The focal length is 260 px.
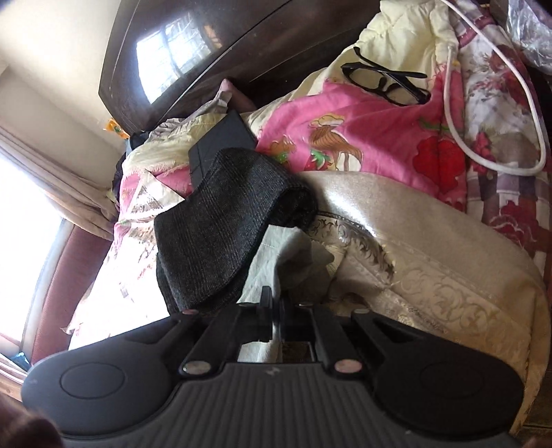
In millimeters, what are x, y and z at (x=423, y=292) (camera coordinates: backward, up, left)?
(-126, -34, -86)

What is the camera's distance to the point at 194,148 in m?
0.613

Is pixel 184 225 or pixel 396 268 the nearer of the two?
pixel 396 268

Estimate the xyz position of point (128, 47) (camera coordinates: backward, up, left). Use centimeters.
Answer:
(-63.1, 65.8, 51.2)

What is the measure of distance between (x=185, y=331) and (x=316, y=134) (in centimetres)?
22.5

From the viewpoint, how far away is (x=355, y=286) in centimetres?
17.0

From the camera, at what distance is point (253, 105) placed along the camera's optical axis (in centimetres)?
64.8

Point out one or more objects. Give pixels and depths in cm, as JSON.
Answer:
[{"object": "headboard", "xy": [193, 44], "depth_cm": 54.1}, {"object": "dark knitted garment", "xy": [220, 220], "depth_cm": 33.6}]

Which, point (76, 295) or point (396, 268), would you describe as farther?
point (76, 295)

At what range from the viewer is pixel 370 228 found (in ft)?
0.541

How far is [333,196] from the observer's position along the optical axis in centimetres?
21.5

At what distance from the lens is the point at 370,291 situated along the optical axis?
155mm

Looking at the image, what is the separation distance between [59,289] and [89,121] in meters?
1.473

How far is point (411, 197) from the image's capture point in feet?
0.506

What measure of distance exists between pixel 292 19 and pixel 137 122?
1012mm

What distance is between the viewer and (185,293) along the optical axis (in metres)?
0.284

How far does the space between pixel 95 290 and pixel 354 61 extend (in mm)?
1261

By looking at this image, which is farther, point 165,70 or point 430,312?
point 165,70
